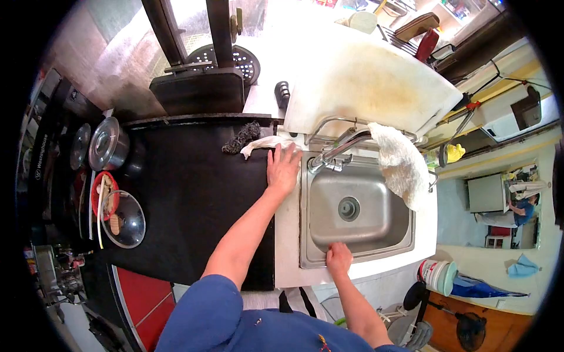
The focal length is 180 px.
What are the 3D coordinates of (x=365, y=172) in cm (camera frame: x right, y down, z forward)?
(33.9, -5.2, 78.5)

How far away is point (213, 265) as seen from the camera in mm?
291

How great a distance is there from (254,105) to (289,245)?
47.4 centimetres

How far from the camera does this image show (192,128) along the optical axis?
0.540 metres

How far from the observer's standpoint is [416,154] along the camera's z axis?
0.797 ft

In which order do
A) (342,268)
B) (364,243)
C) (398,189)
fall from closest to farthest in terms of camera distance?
1. (398,189)
2. (342,268)
3. (364,243)

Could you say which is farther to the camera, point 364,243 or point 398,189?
point 364,243

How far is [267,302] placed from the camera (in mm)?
463

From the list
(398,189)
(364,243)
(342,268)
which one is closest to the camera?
(398,189)

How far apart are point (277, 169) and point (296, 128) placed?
0.130 metres

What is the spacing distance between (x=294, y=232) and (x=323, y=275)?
0.185m

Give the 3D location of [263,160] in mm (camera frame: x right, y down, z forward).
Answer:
(-93, -77, 574)

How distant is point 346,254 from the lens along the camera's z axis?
53.5cm

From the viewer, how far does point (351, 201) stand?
782 millimetres

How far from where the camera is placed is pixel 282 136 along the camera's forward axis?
584 millimetres

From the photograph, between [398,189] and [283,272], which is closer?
[398,189]

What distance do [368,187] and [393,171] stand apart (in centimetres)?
51.1

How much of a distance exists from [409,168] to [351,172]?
0.521 meters

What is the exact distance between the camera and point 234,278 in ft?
0.902

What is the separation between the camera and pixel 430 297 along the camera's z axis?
1467mm

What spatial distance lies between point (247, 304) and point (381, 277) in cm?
142.0

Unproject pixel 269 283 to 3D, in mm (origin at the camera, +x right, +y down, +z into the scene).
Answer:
(-79, 350, 562)
